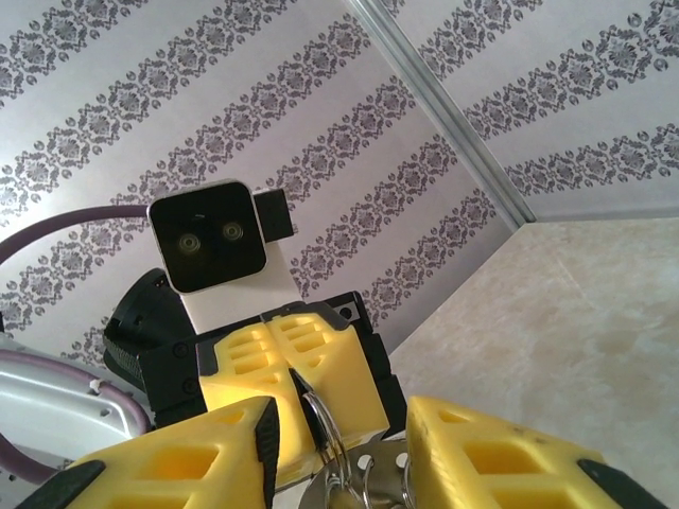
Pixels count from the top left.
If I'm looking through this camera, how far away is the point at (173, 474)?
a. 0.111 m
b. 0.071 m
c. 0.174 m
b.
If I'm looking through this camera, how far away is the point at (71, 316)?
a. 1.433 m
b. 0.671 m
b.
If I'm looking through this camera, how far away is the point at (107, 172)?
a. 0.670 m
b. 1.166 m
a.
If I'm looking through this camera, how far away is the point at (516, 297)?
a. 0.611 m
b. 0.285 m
a.
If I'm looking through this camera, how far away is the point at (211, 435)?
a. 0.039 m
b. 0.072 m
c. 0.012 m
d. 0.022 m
b.
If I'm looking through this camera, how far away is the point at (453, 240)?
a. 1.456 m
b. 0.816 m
b.
